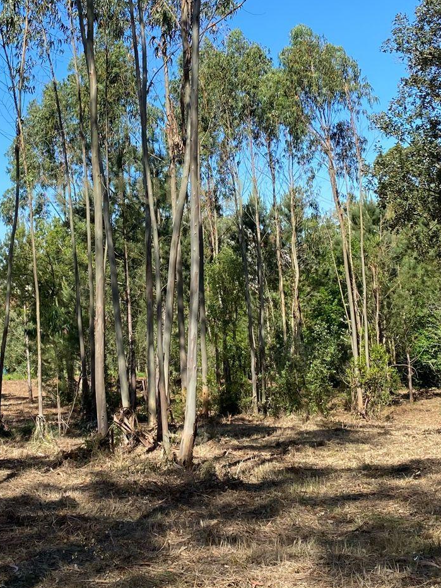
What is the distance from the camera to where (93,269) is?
1345 centimetres

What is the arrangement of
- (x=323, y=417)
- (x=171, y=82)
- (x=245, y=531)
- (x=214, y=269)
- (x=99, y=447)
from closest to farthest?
(x=245, y=531) → (x=99, y=447) → (x=171, y=82) → (x=323, y=417) → (x=214, y=269)

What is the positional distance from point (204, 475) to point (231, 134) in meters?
11.2

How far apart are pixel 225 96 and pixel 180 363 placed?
643cm

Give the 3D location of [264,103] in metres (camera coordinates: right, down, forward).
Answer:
(1.04, -4.49, 17.72)

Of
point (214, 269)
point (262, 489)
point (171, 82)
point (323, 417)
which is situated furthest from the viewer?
point (214, 269)

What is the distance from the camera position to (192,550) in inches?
249

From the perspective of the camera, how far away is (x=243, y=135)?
18.6 metres

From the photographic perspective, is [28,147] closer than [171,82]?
No

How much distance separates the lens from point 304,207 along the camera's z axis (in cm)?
2382

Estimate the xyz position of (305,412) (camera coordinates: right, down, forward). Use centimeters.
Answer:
(175, 244, 1692)

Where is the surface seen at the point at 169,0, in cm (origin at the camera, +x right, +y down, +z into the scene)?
(-79, -459, 1145)

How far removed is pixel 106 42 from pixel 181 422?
7.37 meters

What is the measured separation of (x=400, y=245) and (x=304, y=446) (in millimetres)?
9915

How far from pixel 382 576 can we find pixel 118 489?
12.7 ft

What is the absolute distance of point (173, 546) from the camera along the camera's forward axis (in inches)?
254

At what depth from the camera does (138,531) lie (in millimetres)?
6927

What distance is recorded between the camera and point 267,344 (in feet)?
63.2

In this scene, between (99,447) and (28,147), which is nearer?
(99,447)

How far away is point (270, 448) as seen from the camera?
11973 millimetres

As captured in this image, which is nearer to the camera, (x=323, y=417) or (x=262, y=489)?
(x=262, y=489)

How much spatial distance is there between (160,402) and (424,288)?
12789 millimetres

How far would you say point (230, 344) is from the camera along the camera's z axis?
19650 mm
